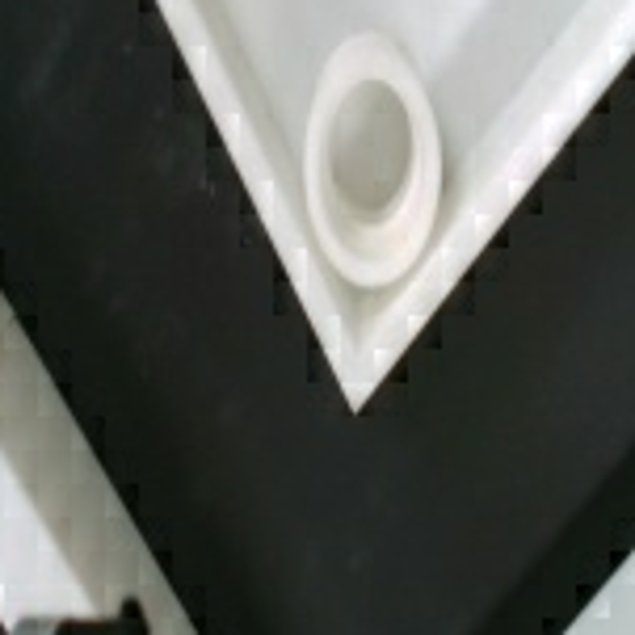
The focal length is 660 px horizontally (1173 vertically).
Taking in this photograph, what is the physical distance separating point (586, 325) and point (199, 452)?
0.115 meters

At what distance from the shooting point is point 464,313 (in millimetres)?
189

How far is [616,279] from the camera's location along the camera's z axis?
0.605 feet

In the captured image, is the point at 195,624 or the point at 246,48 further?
the point at 195,624

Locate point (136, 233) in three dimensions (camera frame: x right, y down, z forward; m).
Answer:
(-0.050, -0.013, 0.190)

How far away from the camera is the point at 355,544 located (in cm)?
20.3

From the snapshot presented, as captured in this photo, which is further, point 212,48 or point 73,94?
point 73,94

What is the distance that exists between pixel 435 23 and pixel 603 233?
0.059 m

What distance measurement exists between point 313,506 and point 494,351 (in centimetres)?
6.0

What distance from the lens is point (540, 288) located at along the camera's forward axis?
186 millimetres

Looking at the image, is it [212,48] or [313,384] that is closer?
[212,48]

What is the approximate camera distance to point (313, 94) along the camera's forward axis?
179 millimetres

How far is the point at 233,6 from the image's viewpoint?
0.176 metres

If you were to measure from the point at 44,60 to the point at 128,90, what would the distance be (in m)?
0.022

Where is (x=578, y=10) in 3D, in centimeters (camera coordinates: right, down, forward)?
(6.9, -4.6, 17.1)

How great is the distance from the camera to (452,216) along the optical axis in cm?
16.2

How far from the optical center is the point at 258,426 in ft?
0.650
